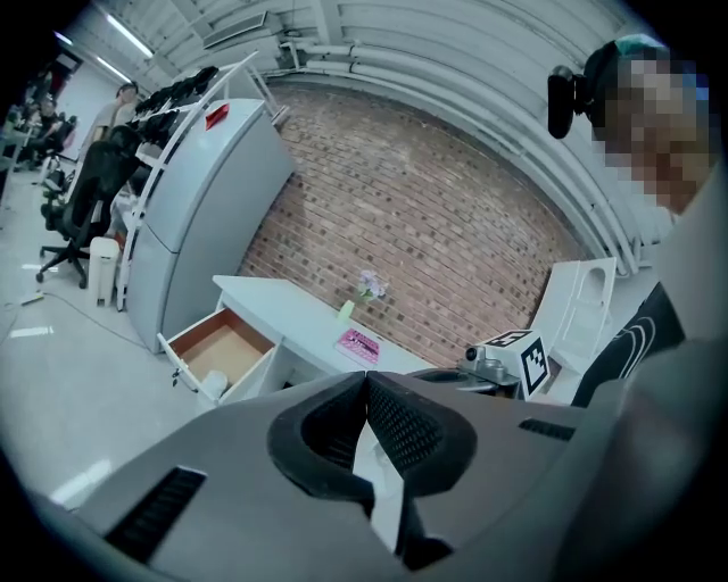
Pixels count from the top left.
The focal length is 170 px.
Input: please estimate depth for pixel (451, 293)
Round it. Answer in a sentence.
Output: I'd say 112 centimetres.
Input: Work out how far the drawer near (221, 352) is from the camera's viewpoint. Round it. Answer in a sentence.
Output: Its depth is about 57 centimetres.
